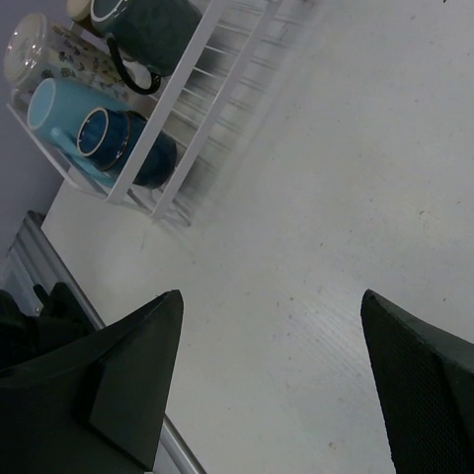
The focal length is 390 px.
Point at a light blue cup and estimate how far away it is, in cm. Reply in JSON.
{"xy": [60, 106], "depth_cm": 38.0}
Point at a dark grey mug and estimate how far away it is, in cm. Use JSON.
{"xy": [154, 30], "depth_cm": 40.0}
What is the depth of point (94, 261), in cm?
54.4
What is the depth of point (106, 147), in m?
0.36
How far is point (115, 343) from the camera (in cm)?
9.1
